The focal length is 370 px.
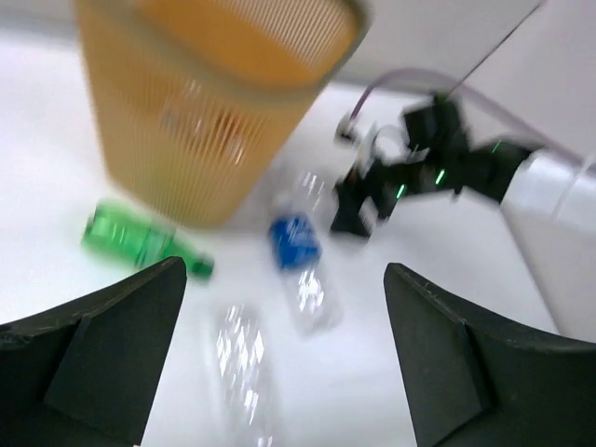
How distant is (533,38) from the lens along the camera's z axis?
786 millimetres

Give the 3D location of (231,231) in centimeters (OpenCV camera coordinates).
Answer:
(-9.6, 0.6, 52.9)

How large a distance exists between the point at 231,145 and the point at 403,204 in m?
0.44

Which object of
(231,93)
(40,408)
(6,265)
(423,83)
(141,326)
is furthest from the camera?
(423,83)

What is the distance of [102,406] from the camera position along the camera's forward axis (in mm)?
89

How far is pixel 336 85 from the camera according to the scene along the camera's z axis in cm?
76.7

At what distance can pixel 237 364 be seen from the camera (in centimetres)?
45.8

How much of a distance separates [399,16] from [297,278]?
59.0cm

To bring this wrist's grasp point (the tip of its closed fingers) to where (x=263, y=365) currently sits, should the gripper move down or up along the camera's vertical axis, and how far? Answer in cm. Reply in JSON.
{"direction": "down", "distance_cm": 16.2}

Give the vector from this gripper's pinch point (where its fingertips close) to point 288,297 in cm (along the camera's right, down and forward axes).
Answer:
(-0.8, 8.4, 37.4)

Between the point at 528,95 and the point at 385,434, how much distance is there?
758 millimetres

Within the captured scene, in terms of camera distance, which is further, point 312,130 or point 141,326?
point 312,130

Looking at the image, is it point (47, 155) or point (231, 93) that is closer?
point (231, 93)

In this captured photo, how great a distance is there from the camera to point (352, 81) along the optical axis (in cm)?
79.4

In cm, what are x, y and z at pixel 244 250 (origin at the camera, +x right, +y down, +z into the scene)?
(-7.7, 3.3, 52.6)

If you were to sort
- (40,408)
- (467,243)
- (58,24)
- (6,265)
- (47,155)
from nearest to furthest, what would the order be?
(40,408) < (6,265) < (47,155) < (58,24) < (467,243)

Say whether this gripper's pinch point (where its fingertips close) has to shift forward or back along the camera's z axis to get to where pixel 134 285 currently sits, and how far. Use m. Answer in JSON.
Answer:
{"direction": "back", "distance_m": 0.039}

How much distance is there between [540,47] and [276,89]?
773 mm

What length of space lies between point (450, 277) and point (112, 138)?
0.59m

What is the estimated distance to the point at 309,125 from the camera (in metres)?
0.68

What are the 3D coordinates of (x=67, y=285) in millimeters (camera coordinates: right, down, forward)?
(-265, 67, 416)

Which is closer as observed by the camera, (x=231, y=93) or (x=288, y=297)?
(x=231, y=93)

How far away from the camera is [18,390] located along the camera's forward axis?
2.46 inches

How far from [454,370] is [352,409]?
467 millimetres

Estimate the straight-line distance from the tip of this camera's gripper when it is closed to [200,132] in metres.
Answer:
0.23

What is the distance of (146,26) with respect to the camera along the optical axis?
0.848 feet

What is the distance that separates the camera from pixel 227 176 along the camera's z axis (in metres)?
0.41
